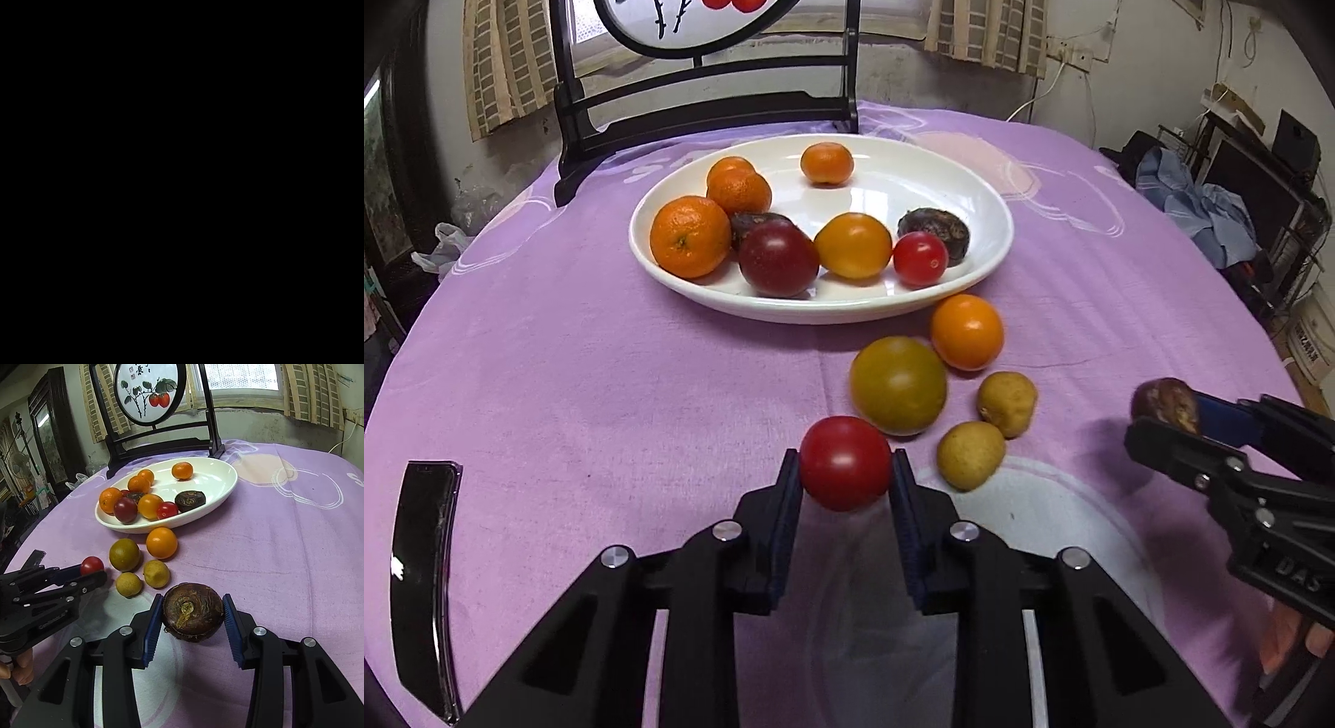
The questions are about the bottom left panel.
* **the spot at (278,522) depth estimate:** 20 centimeters
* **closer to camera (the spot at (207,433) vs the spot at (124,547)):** the spot at (124,547)
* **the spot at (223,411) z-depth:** 76 centimeters
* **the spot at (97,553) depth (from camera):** 24 centimeters
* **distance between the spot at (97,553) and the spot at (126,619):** 13 centimeters
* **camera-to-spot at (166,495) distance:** 31 centimeters
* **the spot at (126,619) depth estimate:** 16 centimeters
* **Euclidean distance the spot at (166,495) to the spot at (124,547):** 16 centimeters
